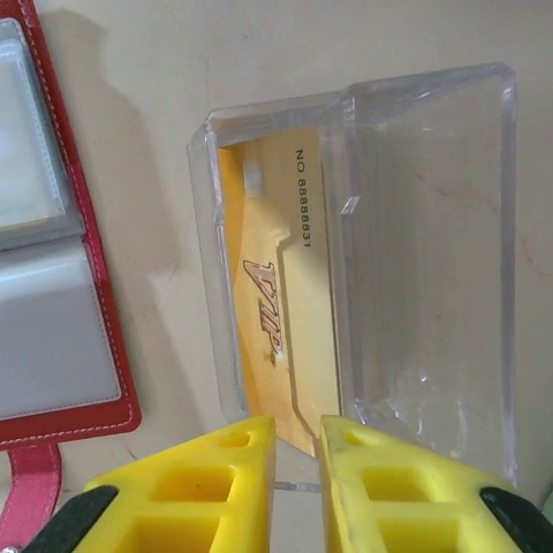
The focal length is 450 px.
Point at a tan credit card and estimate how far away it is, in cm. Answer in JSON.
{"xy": [272, 173], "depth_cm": 12.4}
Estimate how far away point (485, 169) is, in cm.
15.0
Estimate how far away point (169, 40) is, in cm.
14.9
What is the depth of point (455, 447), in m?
0.170
